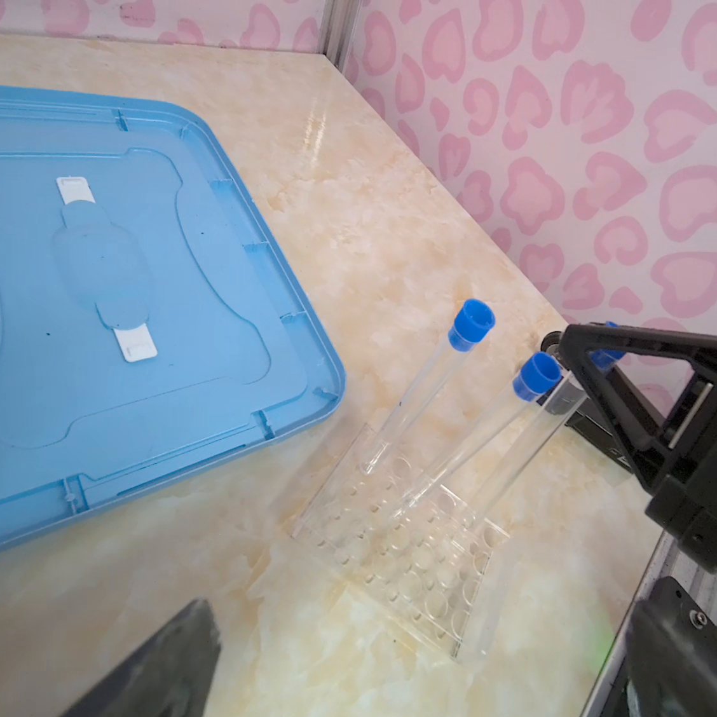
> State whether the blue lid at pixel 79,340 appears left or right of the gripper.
left
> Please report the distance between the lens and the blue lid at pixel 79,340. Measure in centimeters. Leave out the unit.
27.0
